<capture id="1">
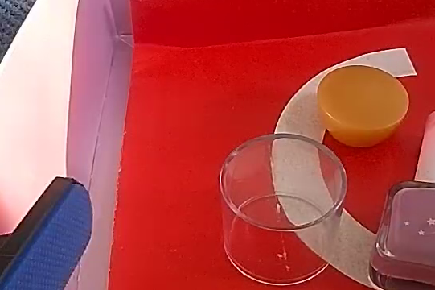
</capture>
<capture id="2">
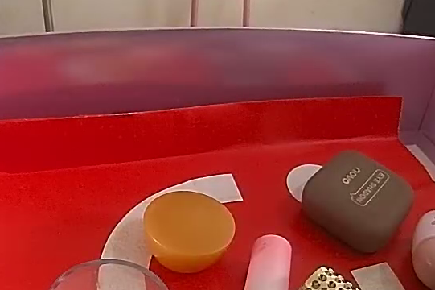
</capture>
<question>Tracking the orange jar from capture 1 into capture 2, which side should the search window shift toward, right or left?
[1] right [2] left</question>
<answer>[2] left</answer>
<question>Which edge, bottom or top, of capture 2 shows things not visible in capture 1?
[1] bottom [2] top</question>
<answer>[2] top</answer>
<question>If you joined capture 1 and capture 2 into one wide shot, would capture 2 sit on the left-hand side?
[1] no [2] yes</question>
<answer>[1] no</answer>
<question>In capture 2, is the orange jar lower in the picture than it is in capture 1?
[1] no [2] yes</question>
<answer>[2] yes</answer>
